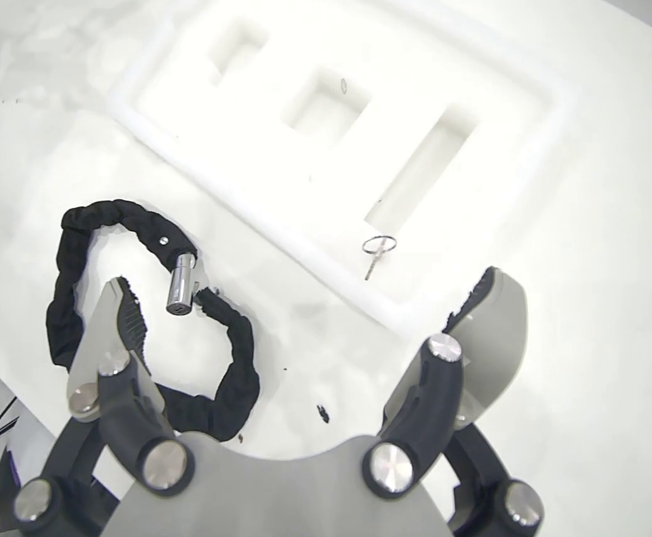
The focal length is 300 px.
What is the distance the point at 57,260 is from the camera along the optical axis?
9.32 inches

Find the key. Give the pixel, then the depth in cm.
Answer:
(376, 251), 20.9 cm

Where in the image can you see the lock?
(241,344)

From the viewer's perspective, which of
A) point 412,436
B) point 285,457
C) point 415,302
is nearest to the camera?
point 412,436

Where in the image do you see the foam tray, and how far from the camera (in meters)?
(301, 224), 0.210 meters

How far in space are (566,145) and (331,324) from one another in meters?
0.229

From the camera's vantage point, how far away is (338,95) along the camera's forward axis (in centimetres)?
22.1

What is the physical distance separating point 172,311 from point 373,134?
195 mm

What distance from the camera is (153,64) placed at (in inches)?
8.76

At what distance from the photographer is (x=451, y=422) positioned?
7.2 centimetres

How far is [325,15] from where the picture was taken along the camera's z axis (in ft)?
0.723

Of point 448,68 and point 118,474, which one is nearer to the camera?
point 448,68

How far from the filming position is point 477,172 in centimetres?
21.3

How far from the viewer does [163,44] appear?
0.223 metres

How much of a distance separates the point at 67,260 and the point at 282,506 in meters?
0.297

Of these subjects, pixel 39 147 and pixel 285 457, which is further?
pixel 39 147

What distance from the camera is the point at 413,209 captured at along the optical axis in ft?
0.703

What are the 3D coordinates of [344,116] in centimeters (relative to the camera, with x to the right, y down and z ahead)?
(1.2, -11.4, 22.4)

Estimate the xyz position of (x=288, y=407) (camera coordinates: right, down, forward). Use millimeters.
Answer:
(-34, 115, 243)

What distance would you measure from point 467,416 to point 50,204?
379 millimetres
